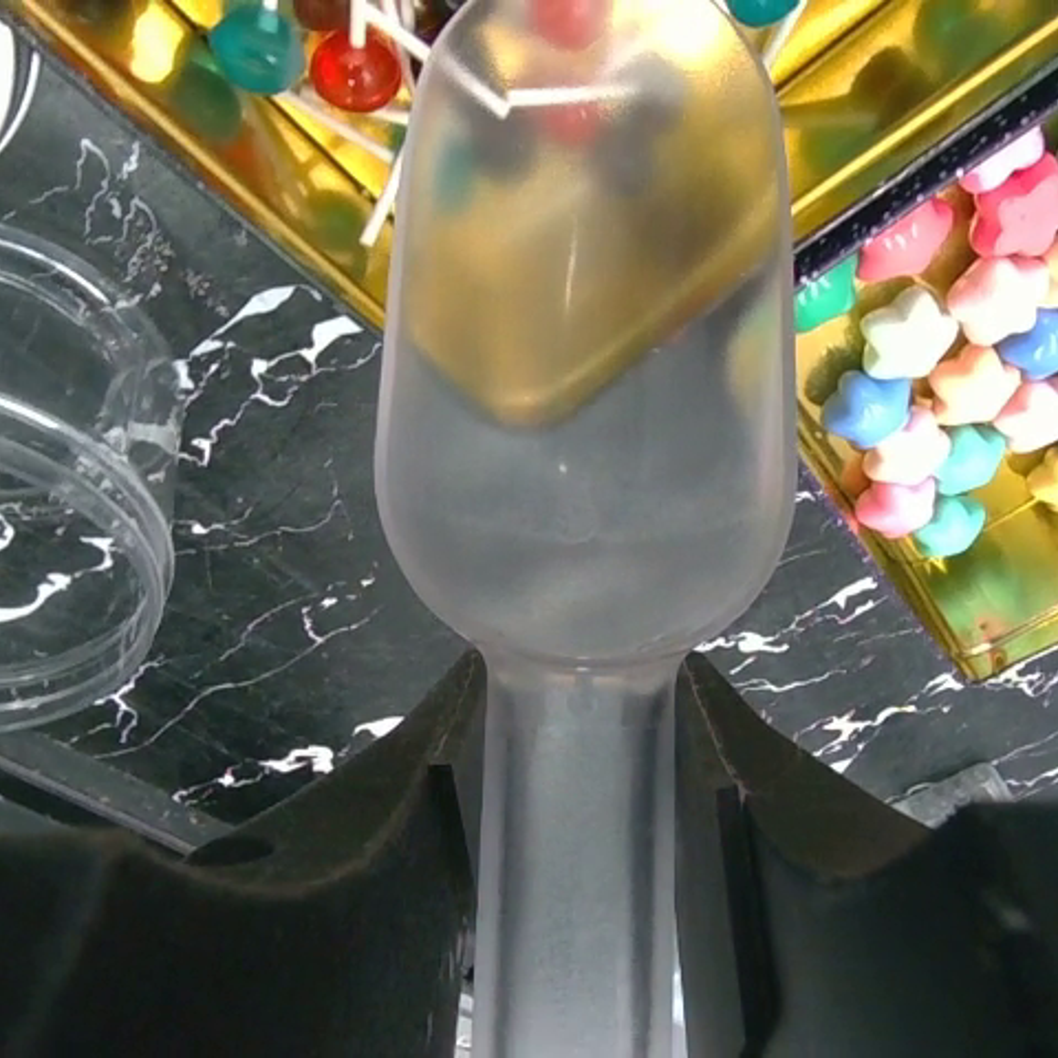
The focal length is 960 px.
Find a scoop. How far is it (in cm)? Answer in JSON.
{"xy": [585, 441], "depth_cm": 11.7}
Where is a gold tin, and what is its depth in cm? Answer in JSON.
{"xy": [895, 67], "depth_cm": 18.4}
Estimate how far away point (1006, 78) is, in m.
0.152
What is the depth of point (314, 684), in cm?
30.4
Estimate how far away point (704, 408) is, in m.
0.120
